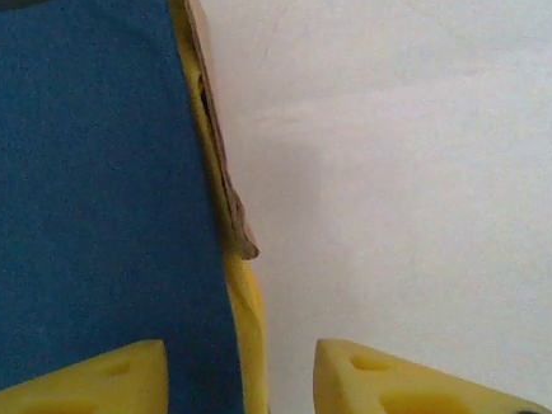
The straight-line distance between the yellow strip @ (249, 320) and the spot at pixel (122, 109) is 5 centimeters.
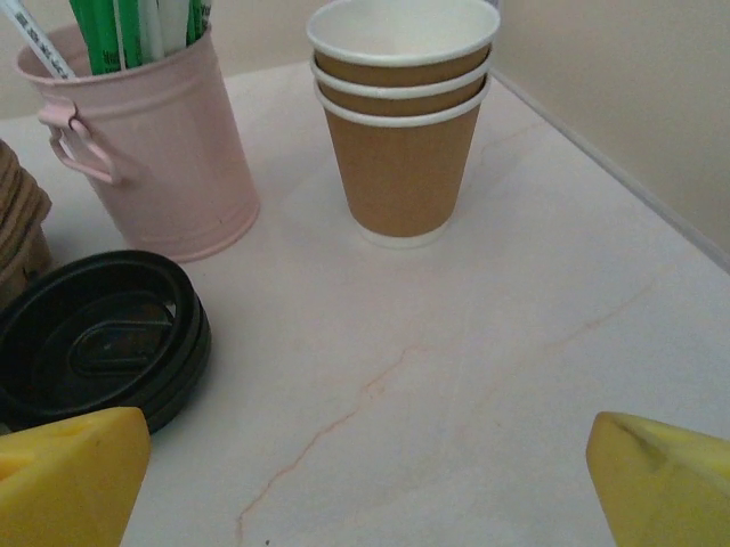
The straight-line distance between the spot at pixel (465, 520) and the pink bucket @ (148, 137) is 22 centimeters.
